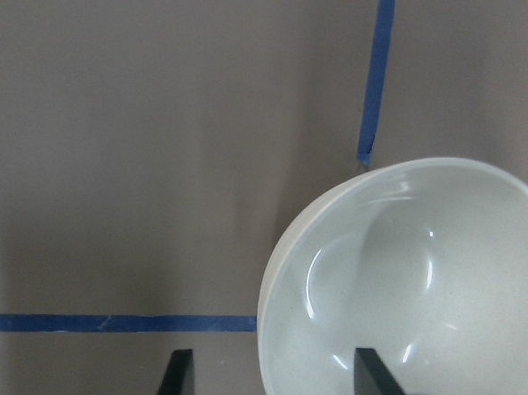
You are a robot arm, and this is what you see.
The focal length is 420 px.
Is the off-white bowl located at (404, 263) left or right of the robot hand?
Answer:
right
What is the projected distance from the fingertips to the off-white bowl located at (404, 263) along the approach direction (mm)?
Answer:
99
